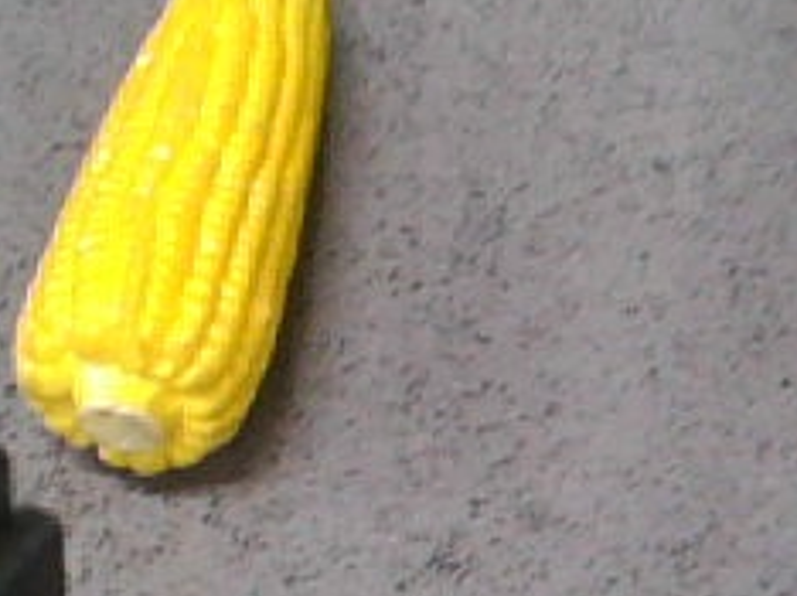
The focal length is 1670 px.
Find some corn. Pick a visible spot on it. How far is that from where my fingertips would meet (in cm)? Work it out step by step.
Where the fingertips would meet: at (512, 554), depth ≈ 11.7 cm
Corn: at (151, 318), depth ≈ 33.4 cm
Forward = object depth - fingertip depth = 33.4 - 11.7 = 21.7 cm
Right of the fingertips ≈ -6.6 cm
Down from the fingertips ≈ 1.3 cm
Total distance = sqrt(forward^2 + right^2 + down^2) = sqrt(21.7^2 + (-6.6)^2 + 1.3^2) = 22.7 cm
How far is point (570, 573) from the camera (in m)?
0.347
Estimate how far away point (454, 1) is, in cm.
49.3
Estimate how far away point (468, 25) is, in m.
0.484
